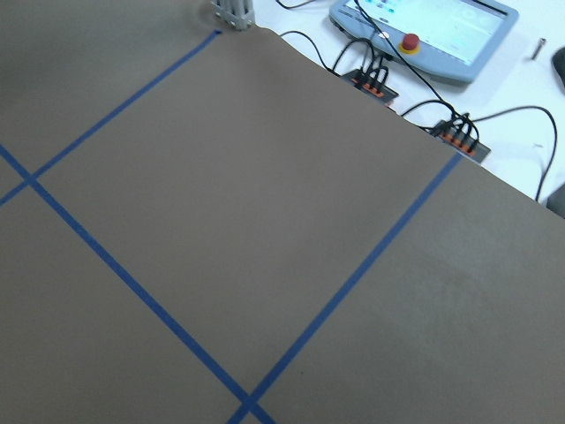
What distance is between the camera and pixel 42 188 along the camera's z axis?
0.522 m

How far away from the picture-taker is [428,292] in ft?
1.505

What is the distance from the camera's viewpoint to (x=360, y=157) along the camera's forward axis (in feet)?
1.766

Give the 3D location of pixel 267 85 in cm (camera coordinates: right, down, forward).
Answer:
(-2.3, -18.3, 59.4)

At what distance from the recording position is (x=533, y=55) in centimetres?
74.6

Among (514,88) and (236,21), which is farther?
(514,88)

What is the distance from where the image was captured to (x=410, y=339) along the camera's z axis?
0.436m

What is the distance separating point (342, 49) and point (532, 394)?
1.955ft

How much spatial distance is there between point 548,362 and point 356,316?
8.01 inches

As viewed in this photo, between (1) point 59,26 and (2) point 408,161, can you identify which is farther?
(1) point 59,26

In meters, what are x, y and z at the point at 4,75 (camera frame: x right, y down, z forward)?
(-0.417, -0.202, 0.607)

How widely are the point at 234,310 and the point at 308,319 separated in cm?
8.2

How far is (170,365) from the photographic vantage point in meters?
0.427

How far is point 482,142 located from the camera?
67.1cm

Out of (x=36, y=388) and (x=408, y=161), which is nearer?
(x=36, y=388)

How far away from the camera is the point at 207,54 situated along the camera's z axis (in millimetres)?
622

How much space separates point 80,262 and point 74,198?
0.090 m

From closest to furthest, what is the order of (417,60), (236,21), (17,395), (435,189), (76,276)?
(17,395), (76,276), (435,189), (236,21), (417,60)

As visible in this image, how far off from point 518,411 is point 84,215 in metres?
0.528

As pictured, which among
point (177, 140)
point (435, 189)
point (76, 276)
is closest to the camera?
point (76, 276)

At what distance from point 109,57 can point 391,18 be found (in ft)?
1.646

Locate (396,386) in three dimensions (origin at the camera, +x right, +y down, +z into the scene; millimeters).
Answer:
(115, 179, 416)

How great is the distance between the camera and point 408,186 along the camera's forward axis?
518 millimetres
